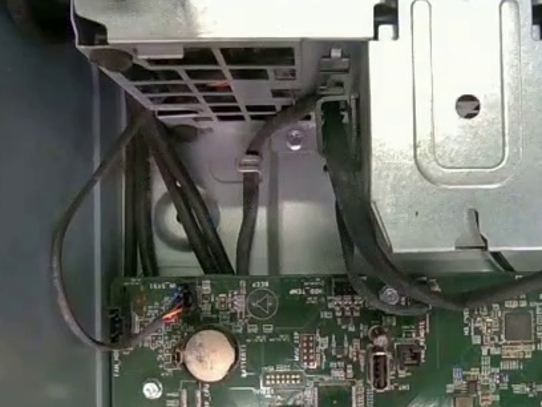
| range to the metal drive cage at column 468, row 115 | 5.1 inches. |
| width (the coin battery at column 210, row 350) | 0.8 inches. |
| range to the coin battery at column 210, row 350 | 8.0 inches. |
